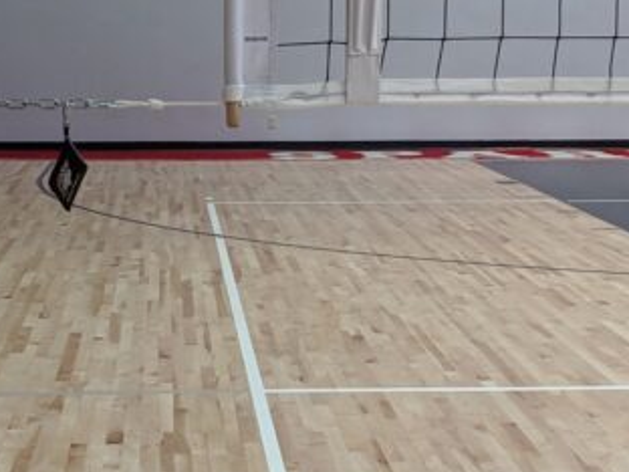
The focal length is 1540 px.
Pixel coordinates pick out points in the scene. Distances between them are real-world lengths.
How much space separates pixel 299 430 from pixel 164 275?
2761 millimetres

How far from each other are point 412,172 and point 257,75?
7.50m

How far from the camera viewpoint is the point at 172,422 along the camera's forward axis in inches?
196

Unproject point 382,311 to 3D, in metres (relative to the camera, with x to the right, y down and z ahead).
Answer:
(0.29, 0.33, 6.76)

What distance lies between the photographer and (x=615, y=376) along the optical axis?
566cm

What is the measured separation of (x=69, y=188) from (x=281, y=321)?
5.57 feet

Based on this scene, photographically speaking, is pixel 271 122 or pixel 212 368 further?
pixel 271 122

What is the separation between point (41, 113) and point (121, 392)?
25.9 feet

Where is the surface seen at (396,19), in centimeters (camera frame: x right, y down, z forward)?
(67, -180, 1292)

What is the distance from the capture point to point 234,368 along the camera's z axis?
5.71m

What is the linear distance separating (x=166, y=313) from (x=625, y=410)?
2241mm

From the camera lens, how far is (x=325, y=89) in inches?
173

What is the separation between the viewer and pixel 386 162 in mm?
12411

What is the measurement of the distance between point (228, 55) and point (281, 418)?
1.34 meters

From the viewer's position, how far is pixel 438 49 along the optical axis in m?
13.0

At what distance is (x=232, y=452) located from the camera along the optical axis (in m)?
4.66

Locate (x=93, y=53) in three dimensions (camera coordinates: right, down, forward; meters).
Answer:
(-1.85, -1.52, 12.85)

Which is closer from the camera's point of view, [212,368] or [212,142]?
[212,368]

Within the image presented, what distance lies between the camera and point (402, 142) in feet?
44.3

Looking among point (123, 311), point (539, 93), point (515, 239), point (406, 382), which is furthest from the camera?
point (515, 239)

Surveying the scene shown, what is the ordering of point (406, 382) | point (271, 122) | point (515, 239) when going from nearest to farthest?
point (406, 382), point (515, 239), point (271, 122)

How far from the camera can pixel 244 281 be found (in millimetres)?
7419
